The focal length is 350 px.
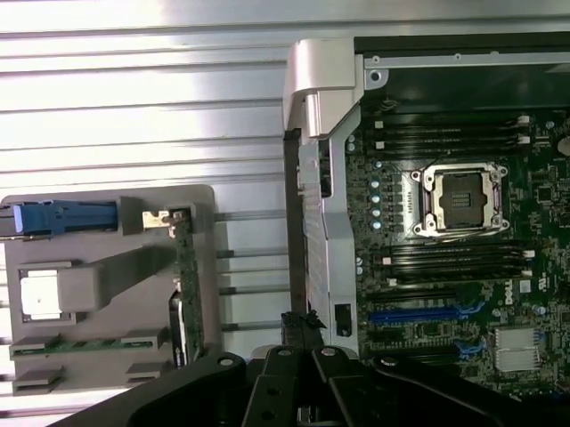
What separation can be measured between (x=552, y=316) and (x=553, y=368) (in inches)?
2.23

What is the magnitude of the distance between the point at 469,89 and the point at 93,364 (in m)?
0.44

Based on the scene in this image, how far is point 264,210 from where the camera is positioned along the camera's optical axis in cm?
37.4

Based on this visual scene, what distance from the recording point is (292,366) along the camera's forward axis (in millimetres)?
100

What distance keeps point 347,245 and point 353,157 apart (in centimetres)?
17.2

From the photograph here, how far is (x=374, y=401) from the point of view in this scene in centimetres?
8.1

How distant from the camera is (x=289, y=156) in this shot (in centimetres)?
35.4

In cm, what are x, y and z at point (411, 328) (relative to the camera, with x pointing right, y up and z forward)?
(13.3, -11.6, 36.4)

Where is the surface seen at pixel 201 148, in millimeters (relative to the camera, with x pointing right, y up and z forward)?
(-87, 73, 370)

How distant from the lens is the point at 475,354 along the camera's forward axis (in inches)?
14.38

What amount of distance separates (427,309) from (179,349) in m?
0.25

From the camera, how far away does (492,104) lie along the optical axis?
1.110ft

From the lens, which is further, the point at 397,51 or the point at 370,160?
the point at 370,160

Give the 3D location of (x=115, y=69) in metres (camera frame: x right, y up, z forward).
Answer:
(-0.177, 0.155, 0.364)

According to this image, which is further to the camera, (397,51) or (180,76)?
(180,76)

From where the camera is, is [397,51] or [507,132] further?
[507,132]

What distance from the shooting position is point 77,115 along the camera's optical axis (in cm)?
36.5

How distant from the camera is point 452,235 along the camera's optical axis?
359mm

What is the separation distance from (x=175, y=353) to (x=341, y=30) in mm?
355

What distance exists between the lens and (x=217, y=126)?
36.9 cm

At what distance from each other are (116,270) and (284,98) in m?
0.19
